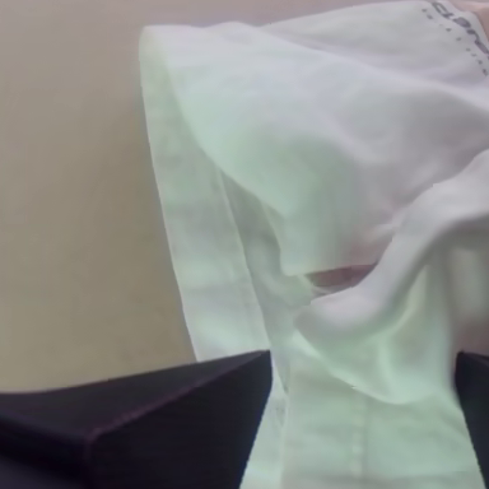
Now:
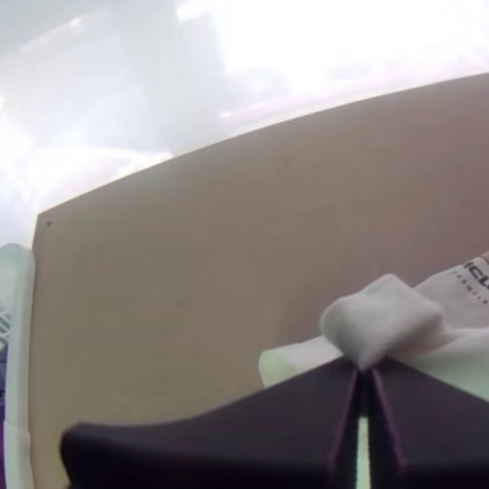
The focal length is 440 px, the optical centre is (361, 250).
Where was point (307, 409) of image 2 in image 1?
on the gripper
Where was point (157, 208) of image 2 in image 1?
out of view
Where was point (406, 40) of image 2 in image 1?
out of view
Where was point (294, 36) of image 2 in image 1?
out of view
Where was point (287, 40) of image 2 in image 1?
out of view
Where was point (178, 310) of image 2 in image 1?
[50, 33]
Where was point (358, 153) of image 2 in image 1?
out of view
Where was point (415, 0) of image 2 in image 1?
out of view
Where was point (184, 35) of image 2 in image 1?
out of view
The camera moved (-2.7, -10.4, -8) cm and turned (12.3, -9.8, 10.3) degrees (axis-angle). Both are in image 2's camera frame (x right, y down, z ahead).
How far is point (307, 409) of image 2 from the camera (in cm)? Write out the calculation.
Match in image 1: it moves with the camera, so can't triangulate
Depth ≈ 6.6 cm
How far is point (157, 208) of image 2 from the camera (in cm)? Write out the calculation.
Match in image 1: out of view, so can't triangulate
Depth ≈ 40.9 cm
